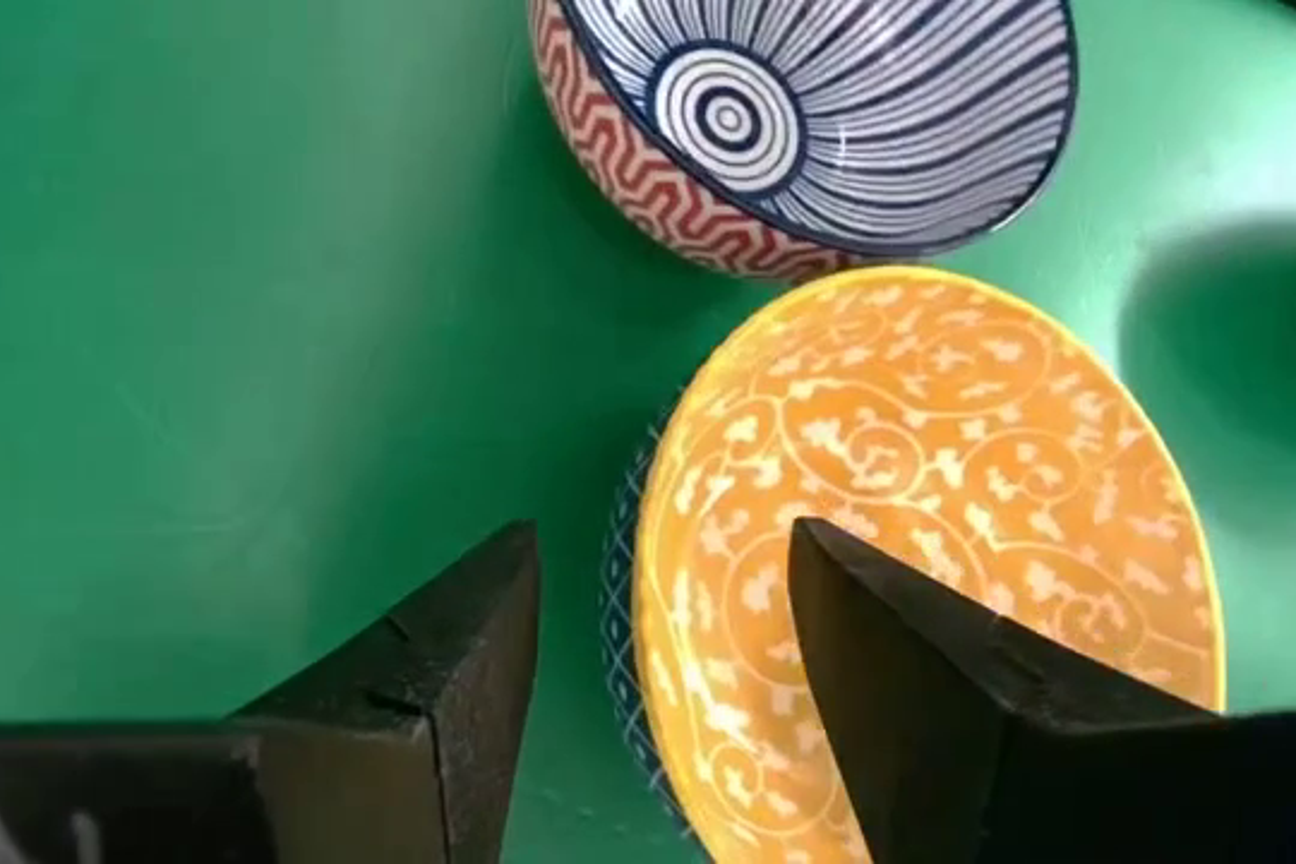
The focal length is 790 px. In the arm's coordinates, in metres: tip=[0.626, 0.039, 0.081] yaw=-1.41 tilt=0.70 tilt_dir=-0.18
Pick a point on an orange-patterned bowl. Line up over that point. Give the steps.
Orange-patterned bowl: pixel (898, 409)
Where the gripper would land: (583, 599)
Error right in the picture ≈ 0.055 m
Error up in the picture ≈ 0.036 m
Picture right, in the arm's axes = (cos(yaw), sin(yaw)) = (cos(-1.41), sin(-1.41)) = (0.160, -0.987)
Picture up, in the arm's axes = (-sin(yaw), cos(yaw)) = (0.987, 0.160)
Move = error right × picture right + error up × picture up = 0.055 × (0.160, -0.987) + 0.036 × (0.987, 0.160) = (0.044, -0.049) m
Target = tip + move = (0.626, 0.039) + (0.044, -0.049) = (0.670, -0.010) m
Distance to move = √(0.044² + (-0.049)²) = 0.066 m
Lined up before moving (within 0.02 m)? 0.066 ≥ 0.02, so no
